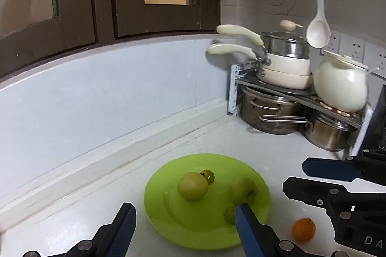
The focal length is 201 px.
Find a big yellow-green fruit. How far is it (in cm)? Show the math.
Position in the image: (193, 186)
Edges: (184, 199), (202, 175)
Apparent span = √((202 - 184)² + (199 - 175)²) = 30 px
True span ≈ 4.9 cm
Depth = focal length × true span / apparent span = 201 × 4.9 / 30 = 32.8 cm
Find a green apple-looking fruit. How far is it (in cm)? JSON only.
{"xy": [243, 190], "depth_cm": 30.9}
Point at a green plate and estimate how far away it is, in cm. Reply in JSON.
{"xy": [184, 227], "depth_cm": 29.8}
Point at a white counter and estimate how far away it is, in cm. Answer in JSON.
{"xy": [74, 227], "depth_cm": 30.3}
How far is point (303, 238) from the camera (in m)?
0.25
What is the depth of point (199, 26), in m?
0.50
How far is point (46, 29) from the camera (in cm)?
25.6
